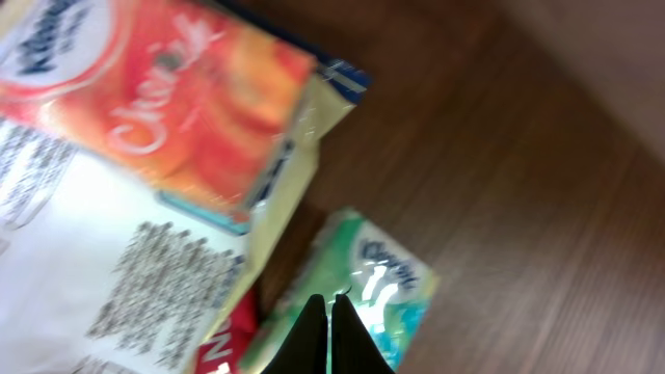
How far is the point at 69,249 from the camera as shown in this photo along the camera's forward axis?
0.10m

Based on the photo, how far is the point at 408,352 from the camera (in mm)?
162

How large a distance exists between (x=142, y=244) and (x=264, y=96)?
0.209 ft

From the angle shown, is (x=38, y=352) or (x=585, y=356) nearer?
(x=38, y=352)

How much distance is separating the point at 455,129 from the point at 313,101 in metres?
0.08

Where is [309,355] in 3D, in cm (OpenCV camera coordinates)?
(-0.4, 3.1, 6.1)

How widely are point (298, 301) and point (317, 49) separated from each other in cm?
11.3

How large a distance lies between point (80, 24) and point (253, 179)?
78 millimetres

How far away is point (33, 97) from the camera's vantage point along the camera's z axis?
106 mm

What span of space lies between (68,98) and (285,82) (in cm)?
7.0

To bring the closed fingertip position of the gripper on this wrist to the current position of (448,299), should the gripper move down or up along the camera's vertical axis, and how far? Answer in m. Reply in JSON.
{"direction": "down", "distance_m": 0.022}

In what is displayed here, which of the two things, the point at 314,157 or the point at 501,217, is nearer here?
the point at 314,157

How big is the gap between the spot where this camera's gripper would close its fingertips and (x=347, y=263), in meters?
0.04

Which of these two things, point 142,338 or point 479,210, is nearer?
point 142,338

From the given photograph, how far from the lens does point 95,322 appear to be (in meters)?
0.10

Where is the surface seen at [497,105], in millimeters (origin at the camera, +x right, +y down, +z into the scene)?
(94, -45, 187)

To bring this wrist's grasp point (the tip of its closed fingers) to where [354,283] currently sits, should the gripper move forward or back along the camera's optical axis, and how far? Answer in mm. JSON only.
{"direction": "forward", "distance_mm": 34}

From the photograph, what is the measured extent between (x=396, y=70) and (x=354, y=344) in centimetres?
14.5

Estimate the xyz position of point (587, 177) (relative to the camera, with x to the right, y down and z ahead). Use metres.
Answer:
(0.154, -0.006, 0.199)

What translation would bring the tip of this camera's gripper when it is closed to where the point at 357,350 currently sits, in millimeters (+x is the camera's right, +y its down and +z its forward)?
(6, -4, -32)

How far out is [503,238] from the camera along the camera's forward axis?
181mm

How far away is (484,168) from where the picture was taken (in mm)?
182

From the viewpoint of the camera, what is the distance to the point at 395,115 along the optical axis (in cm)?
17.1

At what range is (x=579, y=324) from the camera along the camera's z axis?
18.8 centimetres

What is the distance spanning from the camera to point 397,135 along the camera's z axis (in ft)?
0.56

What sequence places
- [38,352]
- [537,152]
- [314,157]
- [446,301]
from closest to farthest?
[38,352] → [314,157] → [446,301] → [537,152]

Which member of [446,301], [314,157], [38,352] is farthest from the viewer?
[446,301]
